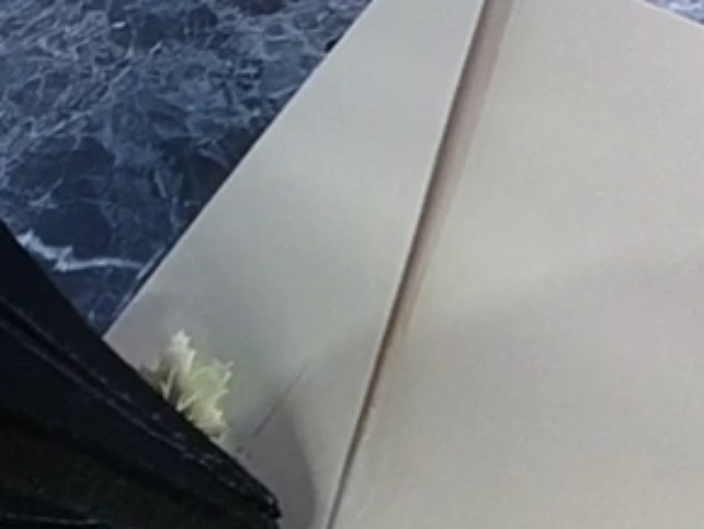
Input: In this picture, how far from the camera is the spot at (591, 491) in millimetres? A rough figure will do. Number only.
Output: 102
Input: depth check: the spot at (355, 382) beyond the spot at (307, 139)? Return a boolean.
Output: false
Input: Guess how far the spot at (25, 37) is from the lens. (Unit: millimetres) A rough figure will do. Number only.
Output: 199
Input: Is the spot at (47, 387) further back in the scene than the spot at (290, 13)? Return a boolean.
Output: false
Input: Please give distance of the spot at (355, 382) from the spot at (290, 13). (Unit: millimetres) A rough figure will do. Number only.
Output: 84
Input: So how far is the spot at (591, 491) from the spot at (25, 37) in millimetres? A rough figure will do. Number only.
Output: 174
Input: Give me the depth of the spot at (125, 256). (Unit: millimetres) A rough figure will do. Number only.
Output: 150
